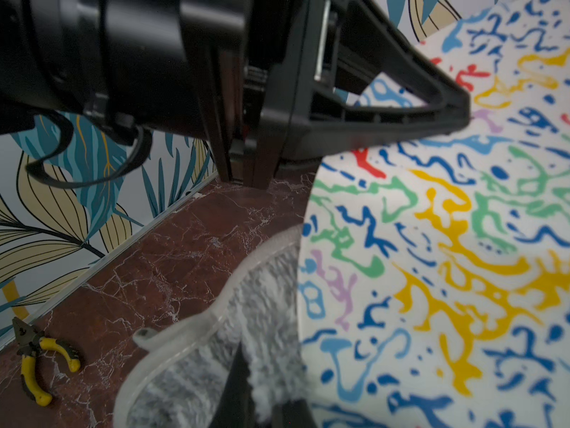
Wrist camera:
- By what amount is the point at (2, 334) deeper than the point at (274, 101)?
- roughly 29.7cm
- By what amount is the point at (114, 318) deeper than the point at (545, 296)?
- roughly 26.5cm
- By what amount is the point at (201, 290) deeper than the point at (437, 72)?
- roughly 28.6cm
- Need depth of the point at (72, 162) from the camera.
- roughly 37.7cm
